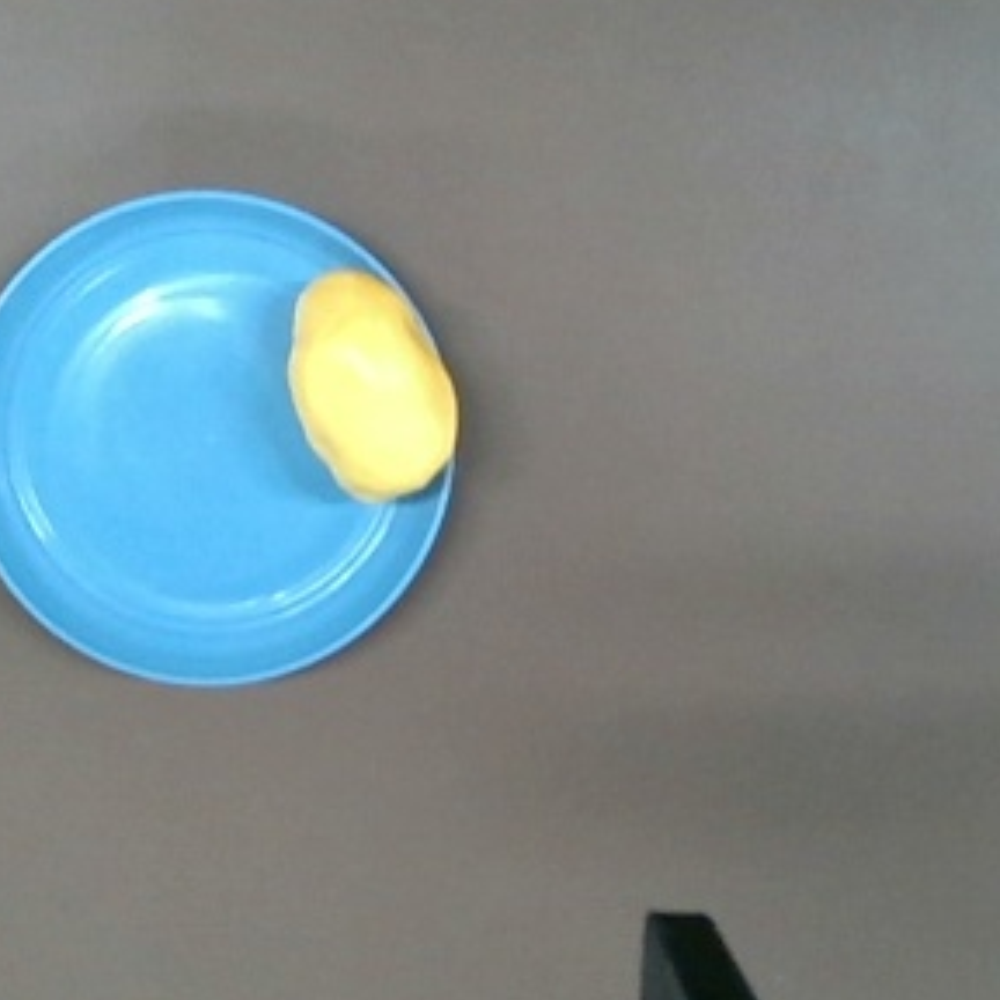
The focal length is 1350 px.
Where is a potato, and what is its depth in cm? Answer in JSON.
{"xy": [366, 387], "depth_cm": 50.1}
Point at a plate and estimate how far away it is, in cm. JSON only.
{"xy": [140, 470], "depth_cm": 55.8}
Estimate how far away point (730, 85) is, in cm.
54.8
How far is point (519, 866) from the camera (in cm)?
58.1
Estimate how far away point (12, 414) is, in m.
0.550
